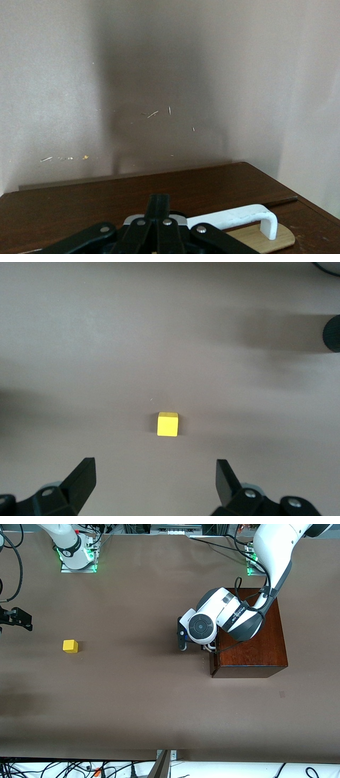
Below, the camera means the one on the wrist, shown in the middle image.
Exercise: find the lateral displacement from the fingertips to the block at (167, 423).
For the block at (167, 423): 5 millimetres to the right.
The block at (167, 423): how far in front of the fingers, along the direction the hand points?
331 millimetres from the fingertips.
